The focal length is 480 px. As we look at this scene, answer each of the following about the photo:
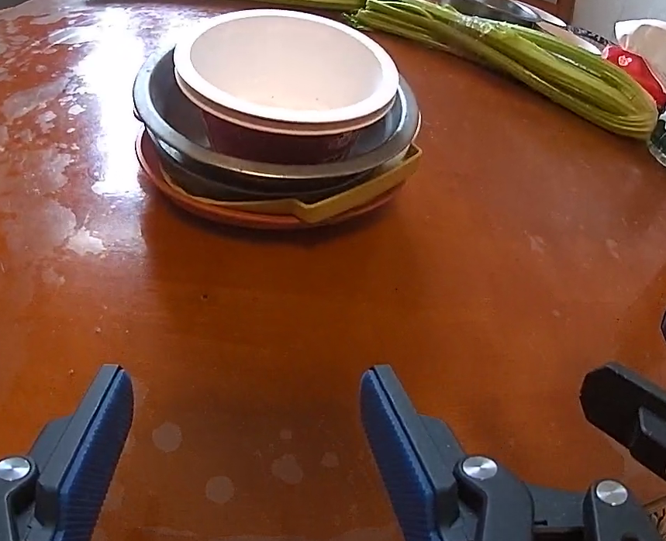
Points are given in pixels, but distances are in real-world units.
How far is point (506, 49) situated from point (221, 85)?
0.411 meters

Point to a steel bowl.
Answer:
(484, 0)

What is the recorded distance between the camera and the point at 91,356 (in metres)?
0.177

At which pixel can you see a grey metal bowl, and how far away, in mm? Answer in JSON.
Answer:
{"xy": [152, 105], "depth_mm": 204}

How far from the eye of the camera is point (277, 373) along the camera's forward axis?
0.195 metres

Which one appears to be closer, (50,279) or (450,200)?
(50,279)

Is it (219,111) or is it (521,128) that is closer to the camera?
(219,111)

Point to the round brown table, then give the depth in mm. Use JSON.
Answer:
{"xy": [255, 298], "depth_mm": 219}

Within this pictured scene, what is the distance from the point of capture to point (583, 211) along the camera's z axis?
0.346m

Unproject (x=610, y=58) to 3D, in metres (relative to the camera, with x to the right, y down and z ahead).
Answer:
(0.388, -0.273, 0.518)

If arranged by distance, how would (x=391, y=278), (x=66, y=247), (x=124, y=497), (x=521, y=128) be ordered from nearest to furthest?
(x=124, y=497) < (x=66, y=247) < (x=391, y=278) < (x=521, y=128)

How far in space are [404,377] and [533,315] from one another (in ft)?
0.314

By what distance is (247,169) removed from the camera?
192mm

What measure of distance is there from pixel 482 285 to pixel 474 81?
0.323m

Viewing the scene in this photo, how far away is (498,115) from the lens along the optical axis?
43.4cm

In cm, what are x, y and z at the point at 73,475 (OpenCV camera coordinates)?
(-4.6, 3.8, 7.2)

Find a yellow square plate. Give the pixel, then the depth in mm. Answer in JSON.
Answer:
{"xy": [333, 205], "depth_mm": 214}

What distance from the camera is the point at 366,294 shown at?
0.777ft

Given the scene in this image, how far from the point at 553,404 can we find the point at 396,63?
385mm

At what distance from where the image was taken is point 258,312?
0.214m

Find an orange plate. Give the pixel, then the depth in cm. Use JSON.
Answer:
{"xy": [223, 214], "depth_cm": 21.2}

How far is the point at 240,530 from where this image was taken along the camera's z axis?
0.147 m
